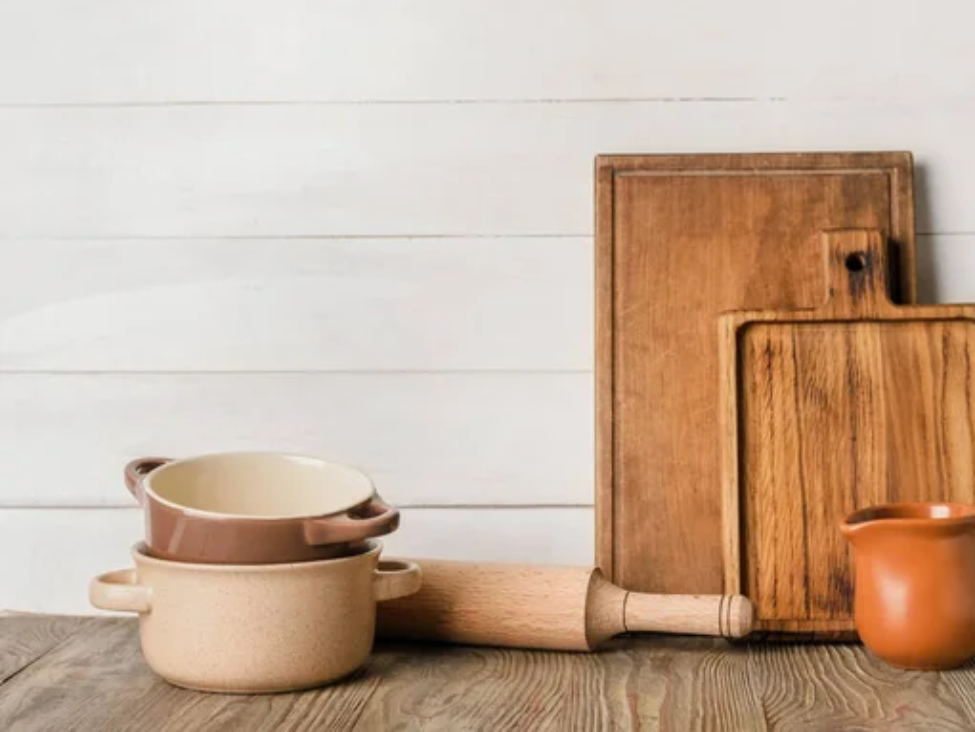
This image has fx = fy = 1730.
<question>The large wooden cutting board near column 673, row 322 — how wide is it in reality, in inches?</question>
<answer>8.7 in</answer>
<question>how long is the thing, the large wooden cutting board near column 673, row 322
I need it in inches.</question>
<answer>12.3 in</answer>
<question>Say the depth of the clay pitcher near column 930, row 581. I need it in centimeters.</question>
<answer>105.2 cm</answer>
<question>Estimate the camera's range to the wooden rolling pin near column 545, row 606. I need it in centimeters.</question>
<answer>110.3 cm</answer>
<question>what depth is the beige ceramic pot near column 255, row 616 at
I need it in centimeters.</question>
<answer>101.5 cm</answer>
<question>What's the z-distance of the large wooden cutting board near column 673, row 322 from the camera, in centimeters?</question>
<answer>121.0 cm</answer>
